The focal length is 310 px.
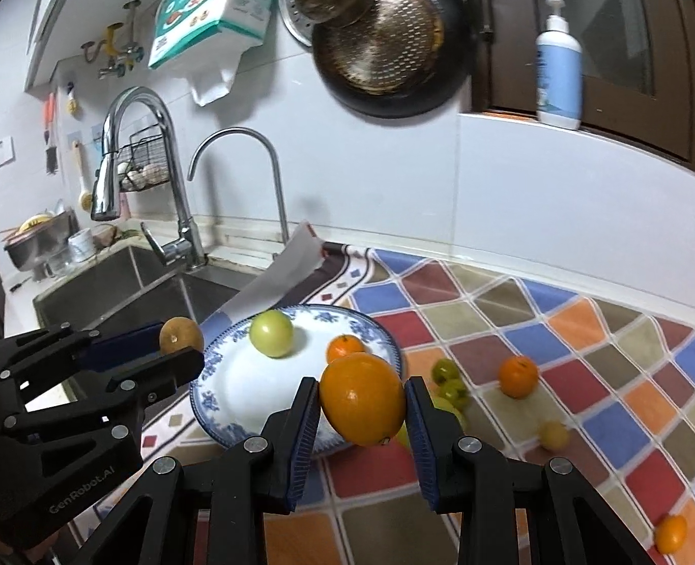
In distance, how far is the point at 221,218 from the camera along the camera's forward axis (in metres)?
0.658

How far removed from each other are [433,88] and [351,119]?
137mm

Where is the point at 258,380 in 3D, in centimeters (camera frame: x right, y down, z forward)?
(-9.2, 9.9, 30.3)

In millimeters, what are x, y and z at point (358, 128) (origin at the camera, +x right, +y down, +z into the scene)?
(14, -224, 418)

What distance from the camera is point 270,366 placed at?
1.056 feet

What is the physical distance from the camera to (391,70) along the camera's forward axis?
12.45 inches

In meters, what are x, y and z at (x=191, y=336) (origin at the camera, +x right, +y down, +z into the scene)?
(-0.086, 0.028, 0.156)

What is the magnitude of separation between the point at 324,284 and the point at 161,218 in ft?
2.163

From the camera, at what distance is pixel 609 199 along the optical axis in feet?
0.931

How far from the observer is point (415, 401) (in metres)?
0.094

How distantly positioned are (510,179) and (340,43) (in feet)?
0.929

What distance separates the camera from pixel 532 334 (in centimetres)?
33.8

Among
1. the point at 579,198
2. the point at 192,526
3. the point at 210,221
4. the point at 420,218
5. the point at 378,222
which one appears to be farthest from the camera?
the point at 210,221

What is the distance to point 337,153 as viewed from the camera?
45.4 centimetres

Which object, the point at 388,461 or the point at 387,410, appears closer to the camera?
the point at 387,410

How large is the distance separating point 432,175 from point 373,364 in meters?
0.356

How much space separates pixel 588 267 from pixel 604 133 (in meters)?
0.199

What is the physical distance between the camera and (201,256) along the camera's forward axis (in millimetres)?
611

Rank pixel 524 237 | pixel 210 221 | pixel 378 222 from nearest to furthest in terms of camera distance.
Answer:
pixel 524 237 < pixel 378 222 < pixel 210 221

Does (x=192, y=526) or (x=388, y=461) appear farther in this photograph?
(x=388, y=461)

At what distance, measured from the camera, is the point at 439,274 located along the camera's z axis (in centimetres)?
42.7

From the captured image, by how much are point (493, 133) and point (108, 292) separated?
0.804 m

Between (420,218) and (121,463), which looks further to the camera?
(420,218)
